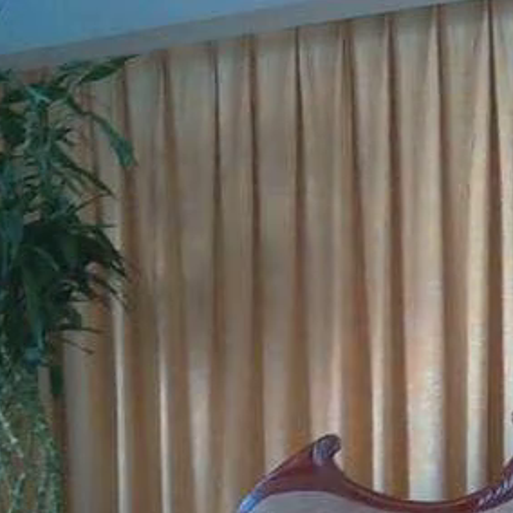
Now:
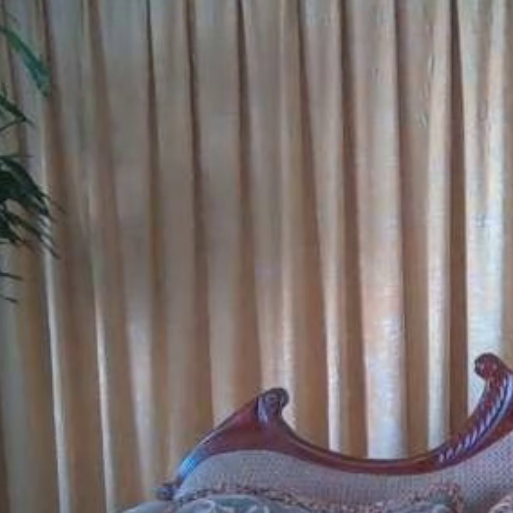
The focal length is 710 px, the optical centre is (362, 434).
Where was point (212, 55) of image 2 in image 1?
[273, 133]
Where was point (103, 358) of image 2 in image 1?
[165, 404]
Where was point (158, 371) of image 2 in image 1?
[215, 416]
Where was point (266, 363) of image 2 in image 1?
[316, 411]
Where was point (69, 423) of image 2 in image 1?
[131, 463]
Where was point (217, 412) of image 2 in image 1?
[269, 455]
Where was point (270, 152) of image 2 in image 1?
[323, 219]
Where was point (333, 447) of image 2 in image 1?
[377, 488]
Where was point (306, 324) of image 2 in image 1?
[354, 375]
